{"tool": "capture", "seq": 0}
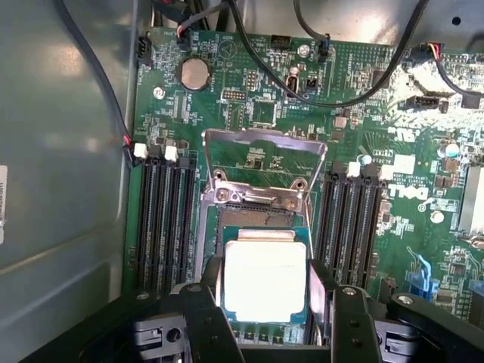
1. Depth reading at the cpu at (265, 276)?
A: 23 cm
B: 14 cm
B: 14 cm
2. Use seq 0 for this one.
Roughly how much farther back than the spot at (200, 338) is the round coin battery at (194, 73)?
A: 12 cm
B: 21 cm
A: 12 cm
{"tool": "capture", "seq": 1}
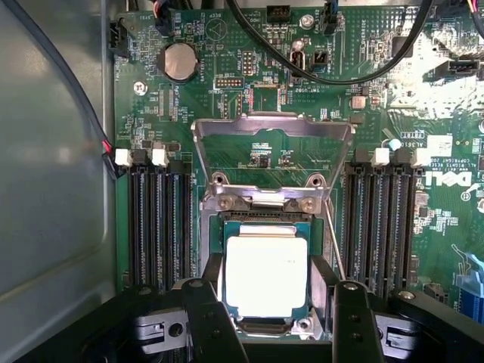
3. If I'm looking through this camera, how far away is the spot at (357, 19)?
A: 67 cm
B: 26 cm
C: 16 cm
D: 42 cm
C: 16 cm
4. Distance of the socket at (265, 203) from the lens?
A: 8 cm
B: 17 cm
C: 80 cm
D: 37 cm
B: 17 cm
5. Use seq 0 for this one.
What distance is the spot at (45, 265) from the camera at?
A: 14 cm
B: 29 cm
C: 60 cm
A: 14 cm
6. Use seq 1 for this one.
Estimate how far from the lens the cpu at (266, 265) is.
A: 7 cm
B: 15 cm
B: 15 cm
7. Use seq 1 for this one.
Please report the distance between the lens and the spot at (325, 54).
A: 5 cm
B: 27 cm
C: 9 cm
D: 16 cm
D: 16 cm
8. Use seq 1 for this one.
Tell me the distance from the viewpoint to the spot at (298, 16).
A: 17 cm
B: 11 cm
A: 17 cm
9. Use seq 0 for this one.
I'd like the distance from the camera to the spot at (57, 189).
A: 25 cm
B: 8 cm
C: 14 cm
C: 14 cm
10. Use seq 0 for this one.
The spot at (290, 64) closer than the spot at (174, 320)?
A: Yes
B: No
B: No
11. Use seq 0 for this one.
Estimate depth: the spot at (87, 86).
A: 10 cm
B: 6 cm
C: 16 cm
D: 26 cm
C: 16 cm
